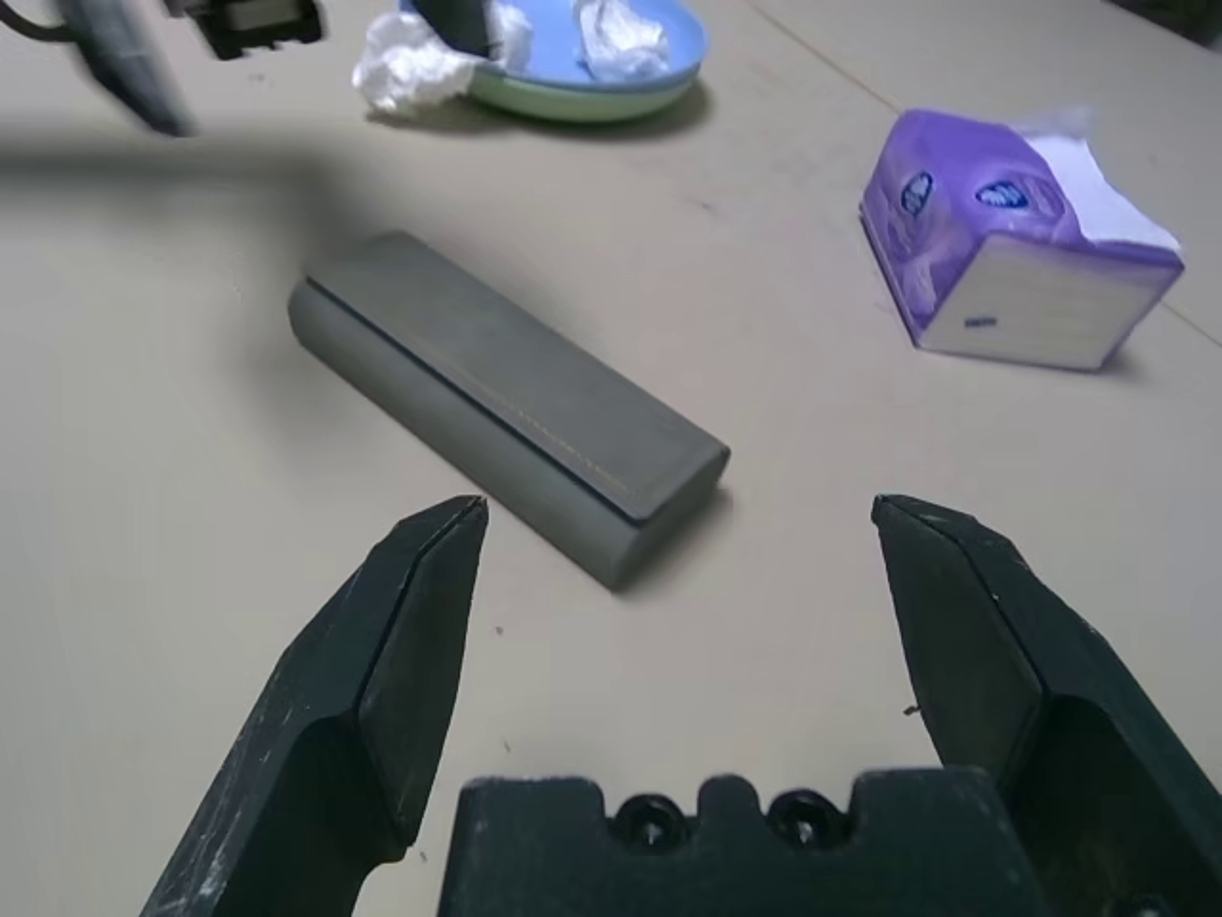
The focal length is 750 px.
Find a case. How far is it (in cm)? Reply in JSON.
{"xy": [506, 402], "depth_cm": 23.1}
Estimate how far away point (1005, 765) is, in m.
0.08
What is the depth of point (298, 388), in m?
0.25
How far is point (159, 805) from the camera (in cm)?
16.1
